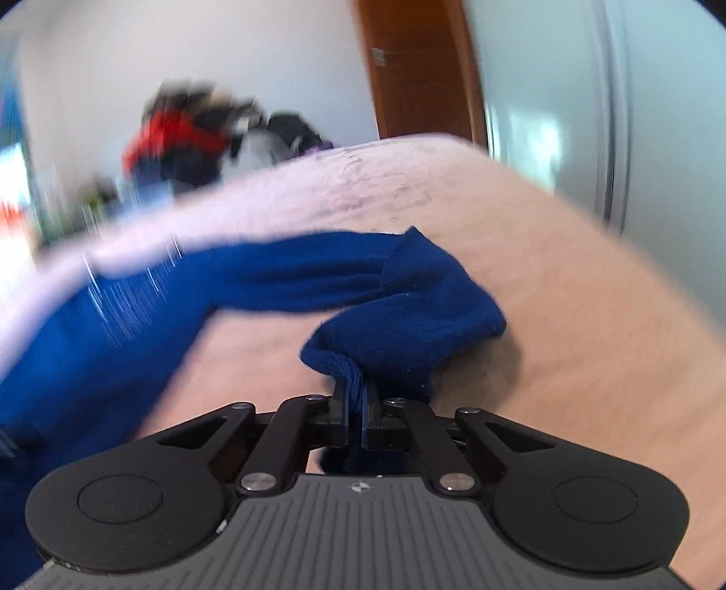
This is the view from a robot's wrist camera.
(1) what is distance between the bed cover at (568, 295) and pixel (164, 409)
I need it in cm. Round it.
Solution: 25 cm
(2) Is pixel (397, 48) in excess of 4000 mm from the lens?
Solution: no
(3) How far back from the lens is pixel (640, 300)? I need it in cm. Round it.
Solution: 16 cm
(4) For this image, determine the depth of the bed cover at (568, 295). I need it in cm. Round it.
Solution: 18 cm
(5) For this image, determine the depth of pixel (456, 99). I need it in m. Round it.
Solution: 1.92 m
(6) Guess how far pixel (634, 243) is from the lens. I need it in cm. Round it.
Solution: 50 cm
